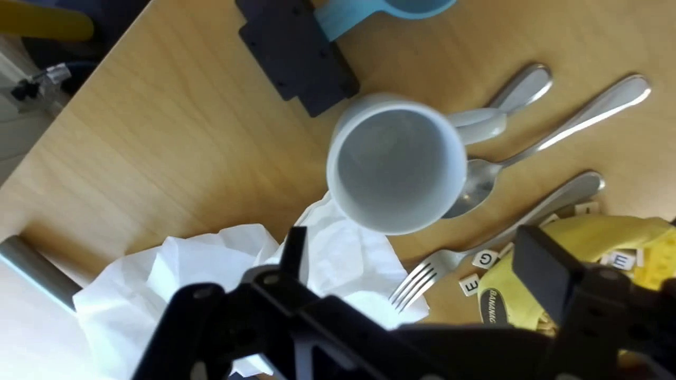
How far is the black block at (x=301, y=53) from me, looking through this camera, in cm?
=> 25.3
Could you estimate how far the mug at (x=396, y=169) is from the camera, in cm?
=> 30.8
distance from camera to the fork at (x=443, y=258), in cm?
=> 35.4
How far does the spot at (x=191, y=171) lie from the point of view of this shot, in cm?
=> 32.9
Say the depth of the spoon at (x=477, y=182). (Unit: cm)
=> 32.6
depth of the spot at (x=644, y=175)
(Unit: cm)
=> 33.0
